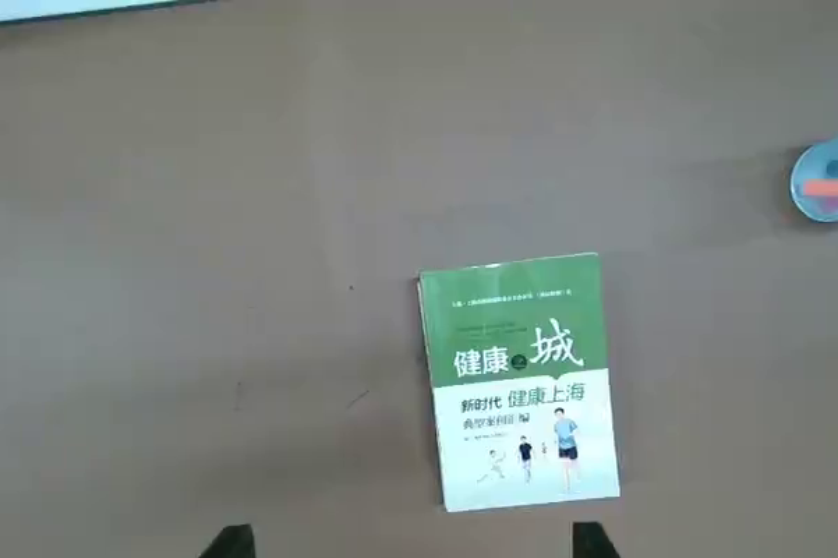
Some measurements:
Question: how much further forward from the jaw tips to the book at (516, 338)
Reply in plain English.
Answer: The approach depth from the fingertips to the book at (516, 338) is about 372 mm.

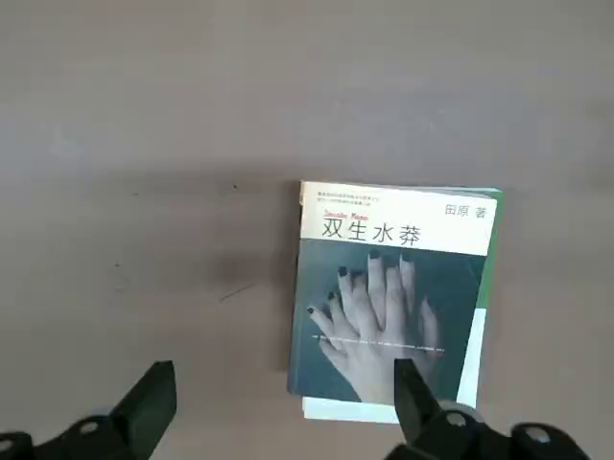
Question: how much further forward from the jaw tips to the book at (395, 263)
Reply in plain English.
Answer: The approach depth from the fingertips to the book at (395, 263) is about 180 mm.

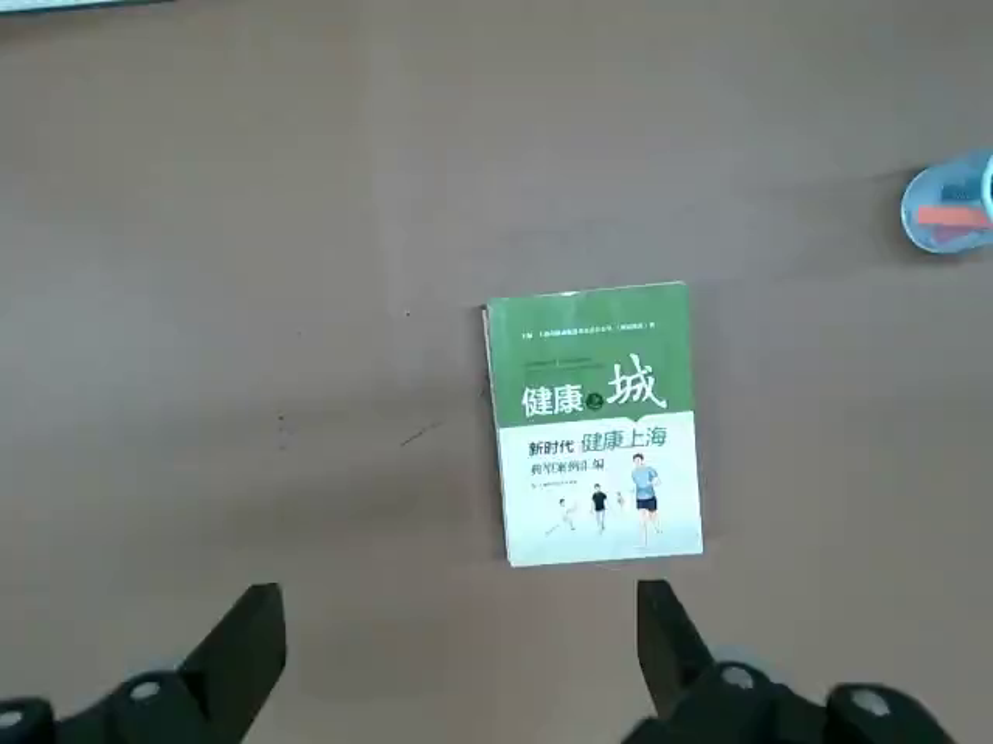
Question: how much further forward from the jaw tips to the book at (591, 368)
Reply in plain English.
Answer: The approach depth from the fingertips to the book at (591, 368) is about 371 mm.

